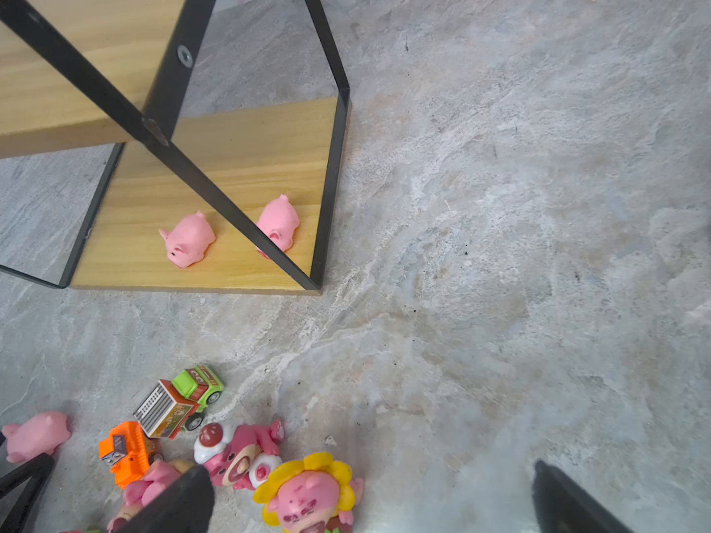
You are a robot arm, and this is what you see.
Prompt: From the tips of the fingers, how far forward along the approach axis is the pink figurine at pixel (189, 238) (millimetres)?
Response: 218 millimetres ahead.

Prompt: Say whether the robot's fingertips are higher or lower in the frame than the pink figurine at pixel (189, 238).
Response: The robot's fingertips are lower in the frame.

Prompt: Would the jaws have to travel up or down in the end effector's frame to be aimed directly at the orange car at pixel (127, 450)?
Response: The gripper should go down.

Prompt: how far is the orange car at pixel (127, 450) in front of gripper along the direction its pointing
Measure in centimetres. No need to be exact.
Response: 11 centimetres from the fingertips.

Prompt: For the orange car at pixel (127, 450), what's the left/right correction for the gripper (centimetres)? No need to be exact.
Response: Roughly 18 centimetres left.

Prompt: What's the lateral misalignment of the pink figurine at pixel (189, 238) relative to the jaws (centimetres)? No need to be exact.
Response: Close to 16 centimetres left.

